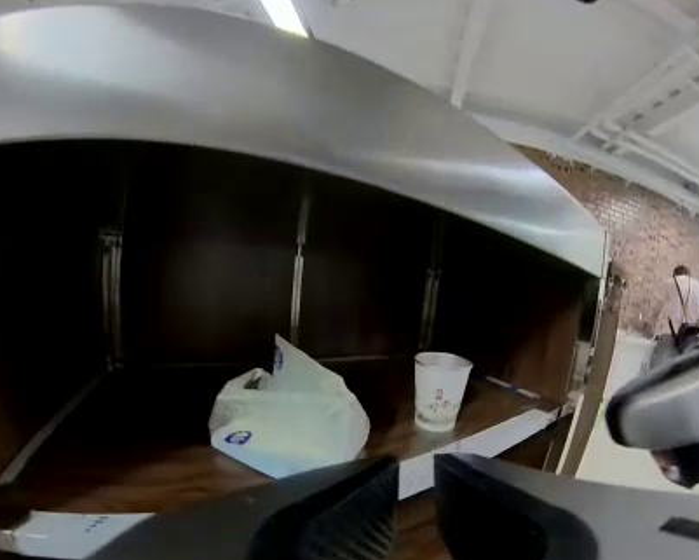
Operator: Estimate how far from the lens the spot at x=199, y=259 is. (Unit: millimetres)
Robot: About 481 mm from the camera.
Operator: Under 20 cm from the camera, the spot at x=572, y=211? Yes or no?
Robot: No
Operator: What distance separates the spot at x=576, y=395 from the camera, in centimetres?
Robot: The depth is 30.9 cm.
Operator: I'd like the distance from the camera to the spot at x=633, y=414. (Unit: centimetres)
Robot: Estimated at 6.0 cm.
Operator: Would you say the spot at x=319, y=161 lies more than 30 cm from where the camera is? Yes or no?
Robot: No
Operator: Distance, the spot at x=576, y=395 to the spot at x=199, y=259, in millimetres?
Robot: Looks like 714 mm.
